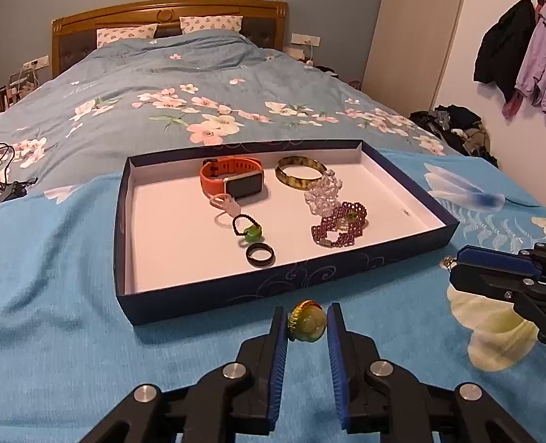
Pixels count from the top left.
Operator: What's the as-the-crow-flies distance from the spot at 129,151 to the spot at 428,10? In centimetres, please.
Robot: approximately 226.1 centimetres
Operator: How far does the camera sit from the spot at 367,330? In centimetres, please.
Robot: approximately 18.5 centimetres
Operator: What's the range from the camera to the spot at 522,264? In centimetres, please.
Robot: approximately 13.2 centimetres
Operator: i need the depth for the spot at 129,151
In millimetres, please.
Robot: approximately 463 millimetres
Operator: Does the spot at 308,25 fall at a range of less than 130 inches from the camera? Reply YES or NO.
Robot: YES
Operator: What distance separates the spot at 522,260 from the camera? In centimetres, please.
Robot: approximately 13.3 centimetres
